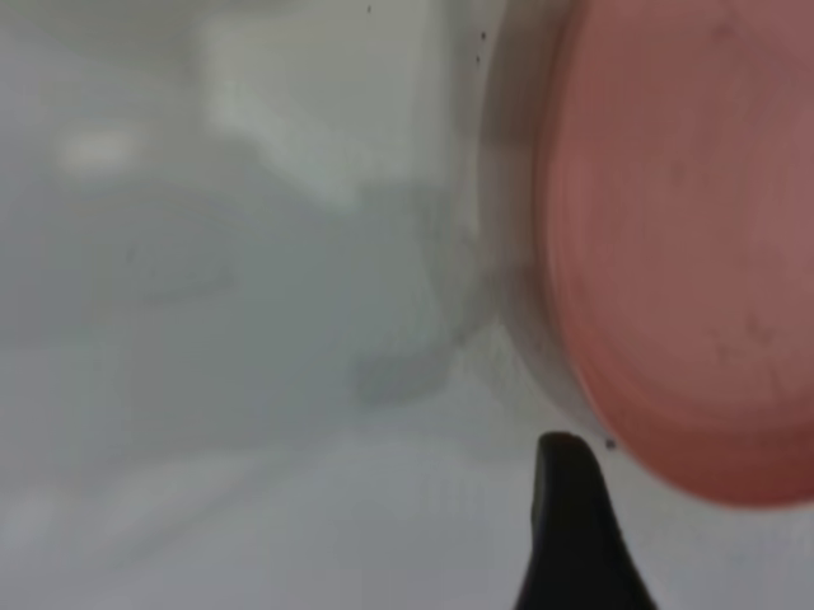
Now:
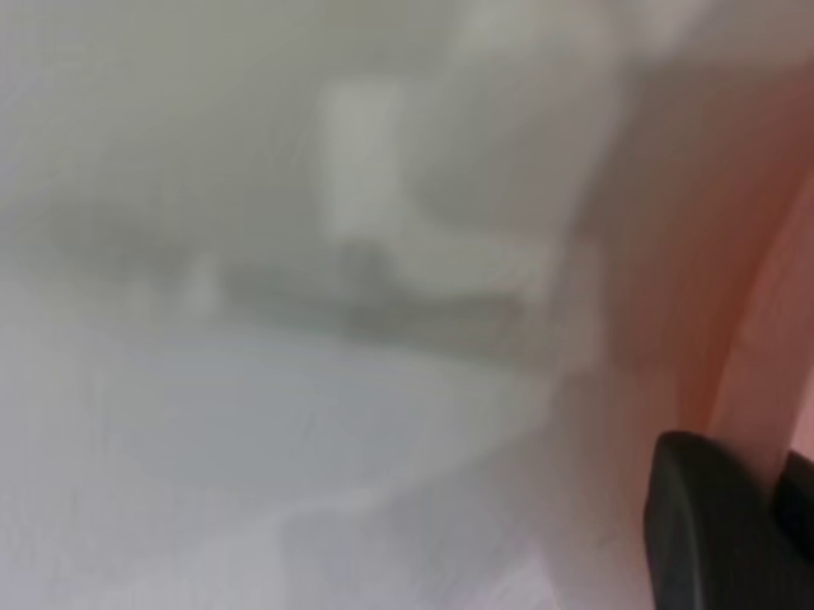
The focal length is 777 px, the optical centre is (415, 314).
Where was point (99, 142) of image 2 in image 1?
out of view
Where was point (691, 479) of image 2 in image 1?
on the gripper
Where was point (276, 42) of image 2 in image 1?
out of view
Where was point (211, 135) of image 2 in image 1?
out of view
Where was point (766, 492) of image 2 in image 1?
on the gripper
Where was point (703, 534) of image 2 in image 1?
on the gripper
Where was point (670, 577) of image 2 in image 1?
on the gripper
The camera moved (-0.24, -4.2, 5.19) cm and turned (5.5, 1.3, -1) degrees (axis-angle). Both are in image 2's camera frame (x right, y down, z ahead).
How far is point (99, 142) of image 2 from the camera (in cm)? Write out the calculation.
Same point in image 1: out of view, so can't triangulate
Depth ≈ 11.3 cm
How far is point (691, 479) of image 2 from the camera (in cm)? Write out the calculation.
Same point in image 1: it moves with the camera, so can't triangulate
Depth ≈ 11.0 cm
